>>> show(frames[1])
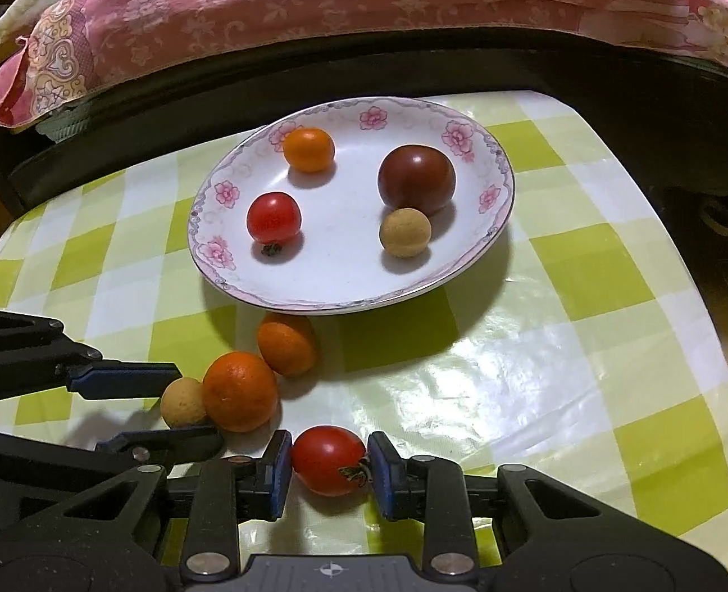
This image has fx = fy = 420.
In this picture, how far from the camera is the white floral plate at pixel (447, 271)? 17.0 cm
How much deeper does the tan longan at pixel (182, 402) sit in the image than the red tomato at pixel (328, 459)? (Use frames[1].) 3.4 cm
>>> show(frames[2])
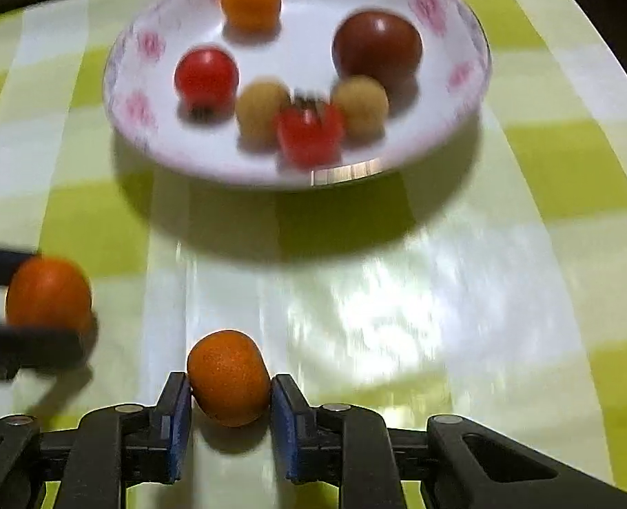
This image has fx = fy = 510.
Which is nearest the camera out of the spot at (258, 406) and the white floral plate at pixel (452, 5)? the spot at (258, 406)
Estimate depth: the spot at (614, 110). 22.9 cm
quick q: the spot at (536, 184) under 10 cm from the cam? no
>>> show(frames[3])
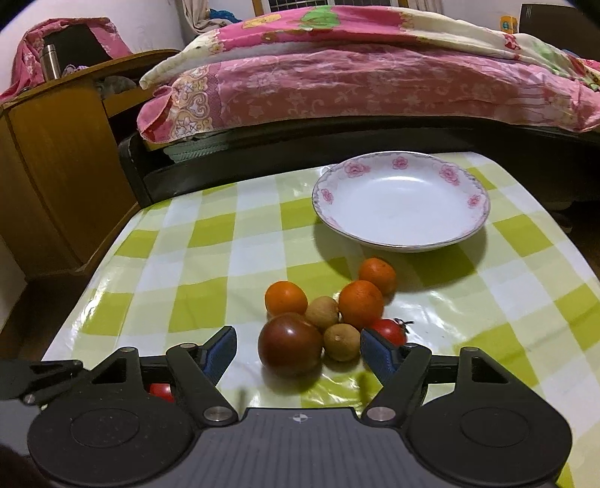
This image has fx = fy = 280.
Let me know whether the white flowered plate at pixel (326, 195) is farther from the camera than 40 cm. no
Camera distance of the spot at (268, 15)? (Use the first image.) 25.8 cm
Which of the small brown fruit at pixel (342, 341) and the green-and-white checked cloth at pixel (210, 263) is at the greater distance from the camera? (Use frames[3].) the green-and-white checked cloth
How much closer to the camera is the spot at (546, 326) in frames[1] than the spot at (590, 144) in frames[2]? 3.4 cm
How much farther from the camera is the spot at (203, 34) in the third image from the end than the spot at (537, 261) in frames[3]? 6.7 cm
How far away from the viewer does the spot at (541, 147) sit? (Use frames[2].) 21.9 cm
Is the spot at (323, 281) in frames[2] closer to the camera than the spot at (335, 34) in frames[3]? yes
